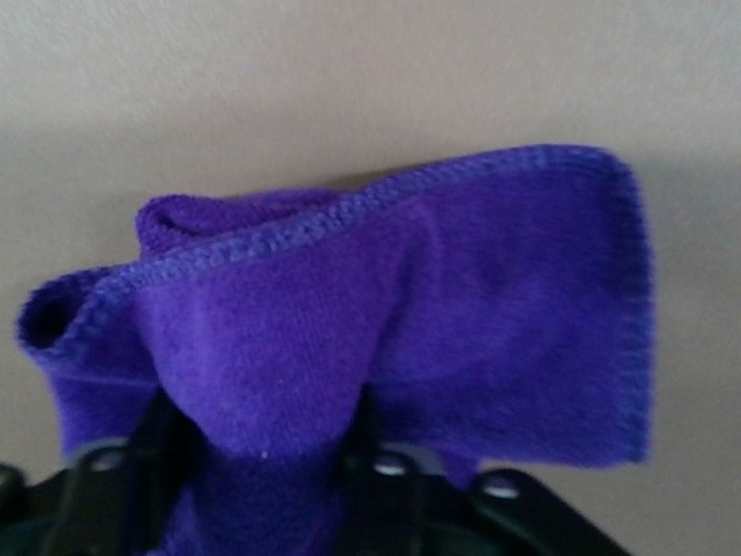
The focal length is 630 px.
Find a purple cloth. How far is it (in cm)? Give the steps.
Pixel: (475, 287)
Edges: (59, 407), (650, 326)
Apparent size = sqrt((650 - 59)**2 + (407 - 326)**2) = 597 px
Real size ~ 13.7 cm
Depth = focal length * real size / apparent size = 630 * 13.7 / 597 = 14.5 cm
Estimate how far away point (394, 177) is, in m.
0.140
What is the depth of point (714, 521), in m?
0.157
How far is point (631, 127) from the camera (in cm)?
14.4
